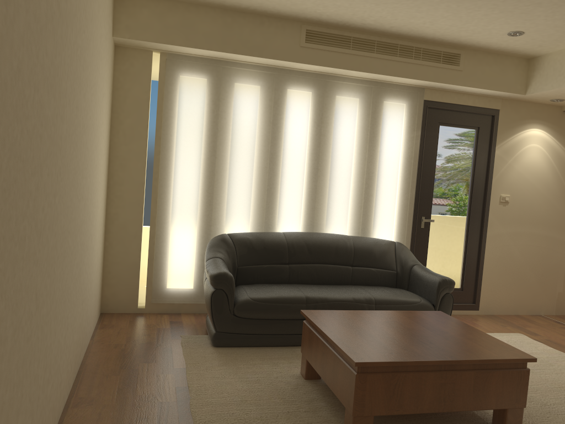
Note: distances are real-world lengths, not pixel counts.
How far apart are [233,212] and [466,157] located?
285 cm

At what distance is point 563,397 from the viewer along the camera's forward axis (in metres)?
3.61

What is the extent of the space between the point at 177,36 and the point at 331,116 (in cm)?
177

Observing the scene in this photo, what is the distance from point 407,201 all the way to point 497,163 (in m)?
1.27

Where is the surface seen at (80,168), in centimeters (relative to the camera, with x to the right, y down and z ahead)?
(-124, -27, 300)

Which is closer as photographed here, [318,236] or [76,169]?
[76,169]

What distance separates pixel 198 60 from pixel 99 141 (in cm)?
149

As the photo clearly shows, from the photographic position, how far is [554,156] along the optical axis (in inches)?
237

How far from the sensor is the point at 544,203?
605 cm

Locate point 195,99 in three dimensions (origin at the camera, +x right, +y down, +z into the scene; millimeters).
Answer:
(-866, -1119, 4877)

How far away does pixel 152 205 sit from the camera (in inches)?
192

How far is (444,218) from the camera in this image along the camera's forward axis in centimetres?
578

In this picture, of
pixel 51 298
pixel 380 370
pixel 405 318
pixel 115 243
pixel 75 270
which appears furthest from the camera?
pixel 115 243

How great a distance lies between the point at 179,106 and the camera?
15.9 ft

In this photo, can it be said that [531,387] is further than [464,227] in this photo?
No

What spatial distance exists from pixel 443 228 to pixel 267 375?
3144 millimetres

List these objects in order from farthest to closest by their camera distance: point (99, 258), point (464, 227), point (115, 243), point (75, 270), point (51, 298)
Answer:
point (464, 227)
point (115, 243)
point (99, 258)
point (75, 270)
point (51, 298)

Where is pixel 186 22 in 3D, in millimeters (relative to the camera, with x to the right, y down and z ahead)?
(-891, -1748, 4527)

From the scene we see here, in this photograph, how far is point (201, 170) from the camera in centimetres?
495

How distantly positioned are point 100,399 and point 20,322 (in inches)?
57.7

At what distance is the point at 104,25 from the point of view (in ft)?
12.2

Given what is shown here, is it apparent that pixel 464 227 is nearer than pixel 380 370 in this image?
No

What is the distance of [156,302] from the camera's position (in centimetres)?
494
